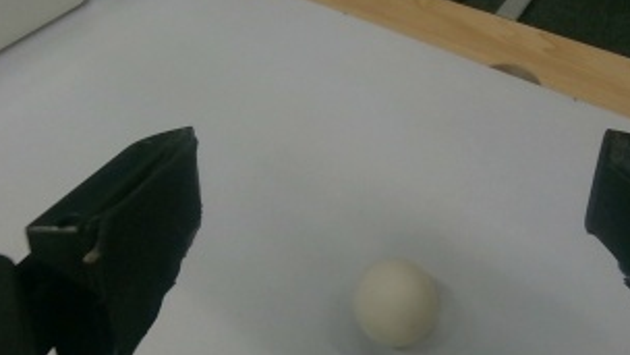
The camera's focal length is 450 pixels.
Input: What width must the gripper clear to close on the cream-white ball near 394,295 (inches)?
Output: 1.5 in
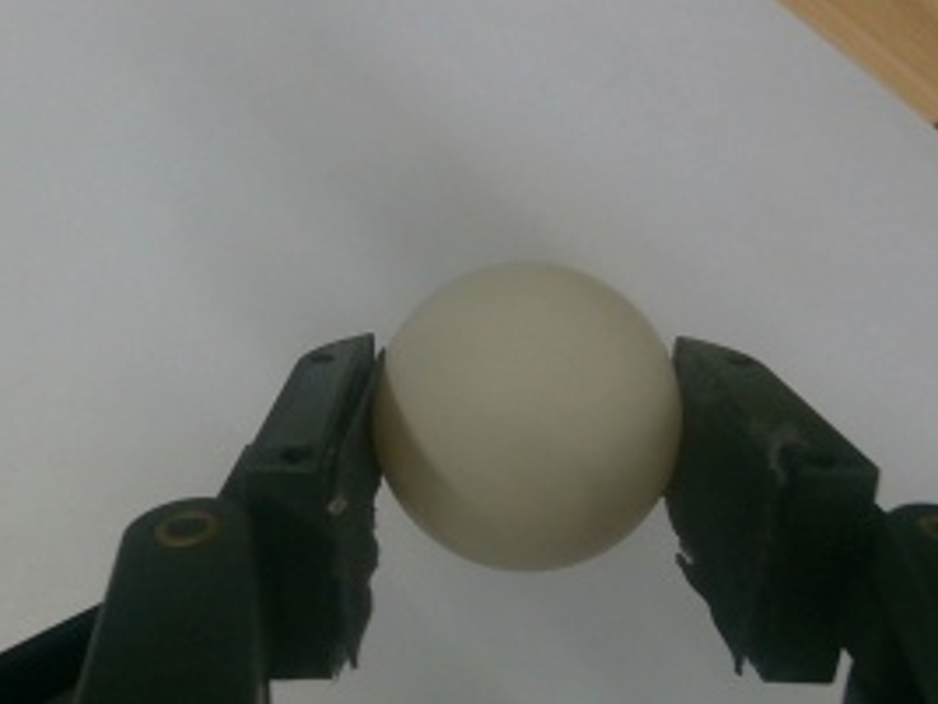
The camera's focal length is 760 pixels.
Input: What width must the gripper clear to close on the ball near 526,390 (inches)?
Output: 1.5 in
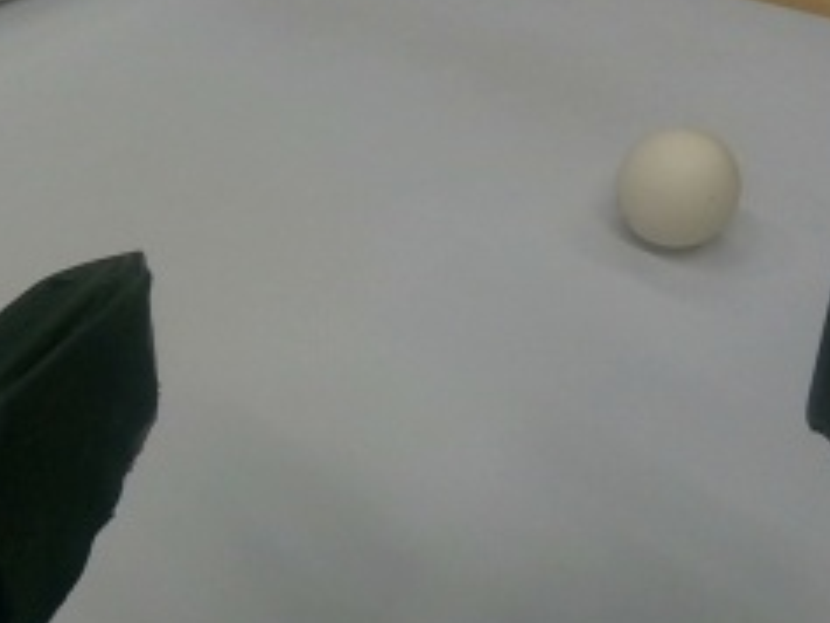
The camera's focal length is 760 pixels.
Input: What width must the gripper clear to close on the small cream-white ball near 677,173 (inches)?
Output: 1.5 in
